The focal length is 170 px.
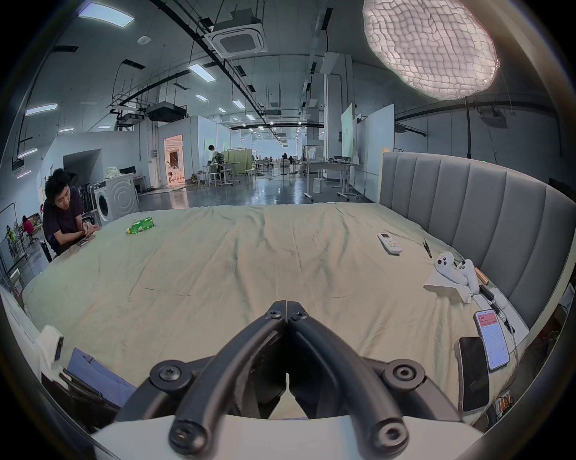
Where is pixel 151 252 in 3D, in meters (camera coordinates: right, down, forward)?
(-0.489, 0.080, 0.481)

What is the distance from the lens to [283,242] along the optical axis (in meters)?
0.569

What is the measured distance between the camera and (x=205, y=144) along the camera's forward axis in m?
6.082

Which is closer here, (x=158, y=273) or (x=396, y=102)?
(x=158, y=273)

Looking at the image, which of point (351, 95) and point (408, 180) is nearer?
point (408, 180)

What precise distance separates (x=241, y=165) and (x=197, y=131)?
247.1 centimetres

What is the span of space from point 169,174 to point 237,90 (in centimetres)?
465.0

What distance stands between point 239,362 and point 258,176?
6.997 meters

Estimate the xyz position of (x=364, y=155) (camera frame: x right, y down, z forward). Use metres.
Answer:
(1.657, -1.625, 3.257)

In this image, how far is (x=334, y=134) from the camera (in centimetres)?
510.0

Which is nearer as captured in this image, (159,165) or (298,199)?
(298,199)

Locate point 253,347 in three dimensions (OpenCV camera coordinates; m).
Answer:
(-0.014, 0.049, 0.059)

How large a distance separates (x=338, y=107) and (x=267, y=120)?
3249mm

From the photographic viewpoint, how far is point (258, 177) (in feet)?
20.986

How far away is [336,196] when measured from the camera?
3.581 meters

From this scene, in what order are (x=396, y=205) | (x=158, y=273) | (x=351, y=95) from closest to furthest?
(x=158, y=273)
(x=396, y=205)
(x=351, y=95)

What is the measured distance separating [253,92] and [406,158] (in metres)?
8.091

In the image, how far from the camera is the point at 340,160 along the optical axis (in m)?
3.209

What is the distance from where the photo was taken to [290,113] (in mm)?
6526

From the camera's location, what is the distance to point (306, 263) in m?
0.451

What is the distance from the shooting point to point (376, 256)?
1.551 ft

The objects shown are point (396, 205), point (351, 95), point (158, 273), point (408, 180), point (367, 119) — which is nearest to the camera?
point (158, 273)

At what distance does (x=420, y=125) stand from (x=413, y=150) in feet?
4.612
